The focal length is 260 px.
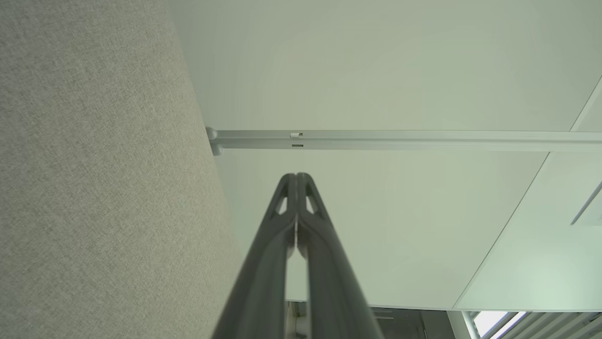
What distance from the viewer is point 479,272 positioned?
1061mm

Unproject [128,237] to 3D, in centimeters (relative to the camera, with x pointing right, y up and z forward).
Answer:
(-16.0, -6.4, 22.7)

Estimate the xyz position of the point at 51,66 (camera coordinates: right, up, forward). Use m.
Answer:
(-0.165, 0.068, 0.154)

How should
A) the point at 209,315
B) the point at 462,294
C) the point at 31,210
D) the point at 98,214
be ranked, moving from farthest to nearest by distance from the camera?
1. the point at 462,294
2. the point at 209,315
3. the point at 98,214
4. the point at 31,210

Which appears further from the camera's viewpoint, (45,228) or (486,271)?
(486,271)

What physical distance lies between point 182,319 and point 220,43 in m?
0.556

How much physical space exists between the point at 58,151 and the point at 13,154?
1.08 inches

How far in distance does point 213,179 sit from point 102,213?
0.235m

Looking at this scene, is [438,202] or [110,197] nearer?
[110,197]

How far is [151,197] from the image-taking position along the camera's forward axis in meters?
0.261

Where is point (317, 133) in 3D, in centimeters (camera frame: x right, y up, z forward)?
(4.7, 9.8, 70.8)

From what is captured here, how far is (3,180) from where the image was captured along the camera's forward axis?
128mm

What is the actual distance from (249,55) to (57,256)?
1.793ft

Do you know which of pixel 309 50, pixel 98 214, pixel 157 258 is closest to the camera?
pixel 98 214

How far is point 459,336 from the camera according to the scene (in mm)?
2774

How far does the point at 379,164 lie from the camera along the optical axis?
2.539ft

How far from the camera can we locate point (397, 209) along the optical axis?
2.871 ft

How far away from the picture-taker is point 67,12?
165mm

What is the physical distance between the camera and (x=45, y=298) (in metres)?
0.151

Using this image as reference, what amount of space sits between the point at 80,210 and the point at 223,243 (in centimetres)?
32.4

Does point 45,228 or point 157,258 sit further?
point 157,258

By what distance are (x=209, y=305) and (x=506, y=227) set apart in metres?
0.996

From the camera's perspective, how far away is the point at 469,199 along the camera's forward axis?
833 mm
